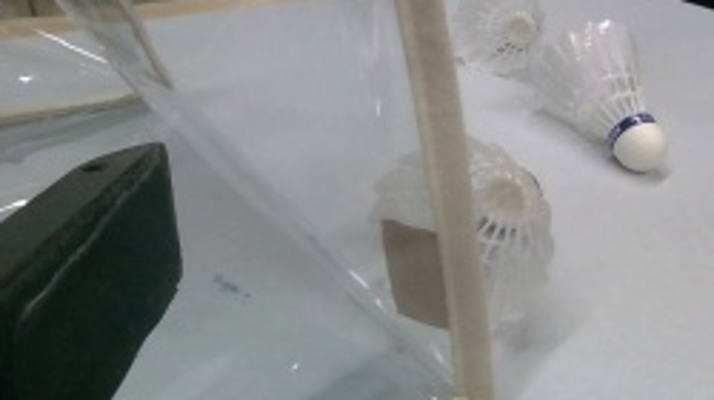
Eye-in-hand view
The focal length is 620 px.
> I'd like to know the width of the white shuttlecock near [584, 70]. Use mm.
46
> Find the depth of the white shuttlecock near [584, 70]. Use mm.
328
